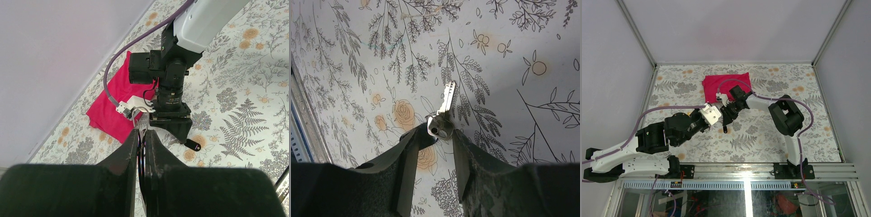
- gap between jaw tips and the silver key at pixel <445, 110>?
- I'd put it at 2.0 centimeters.
